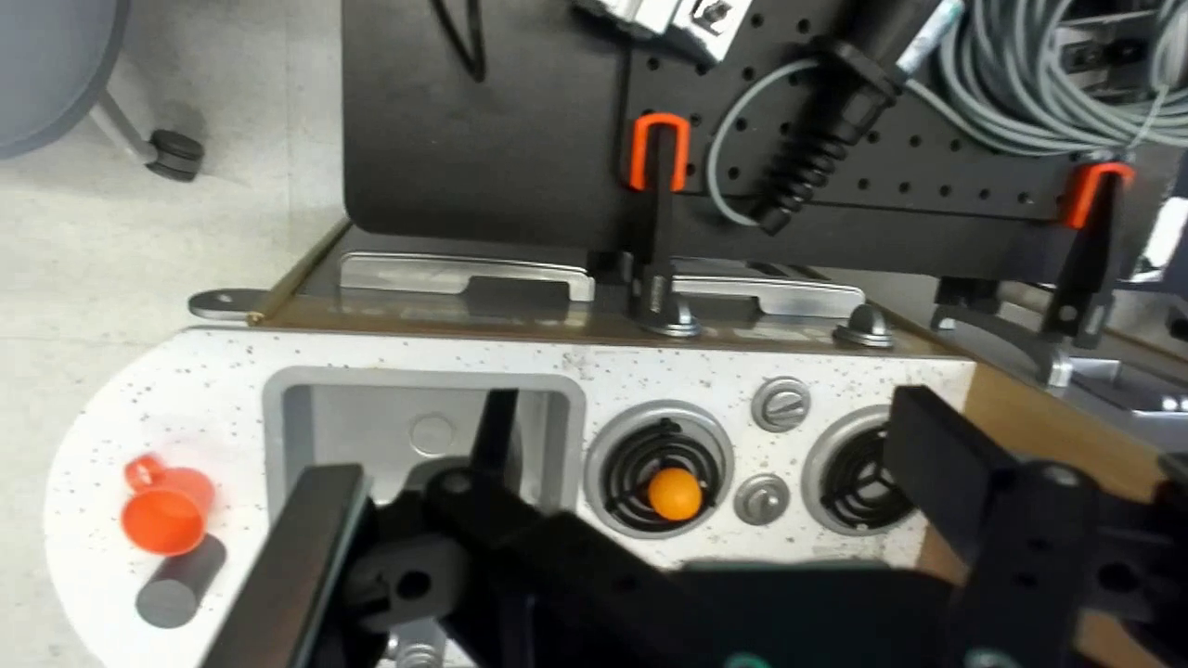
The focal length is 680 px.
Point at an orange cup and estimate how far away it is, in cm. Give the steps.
Location: (167, 508)
Edges: (152, 552), (172, 467)
Size in the image = sqrt((172 - 152)^2 + (552 - 467)^2) = 87 px
Actual size: about 6.2 cm
Depth = focal length * actual size / size in the image = 680 * 6.2 / 87 = 48.5 cm
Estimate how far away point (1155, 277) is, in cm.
42.6
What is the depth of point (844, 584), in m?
0.09
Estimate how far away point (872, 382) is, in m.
0.59
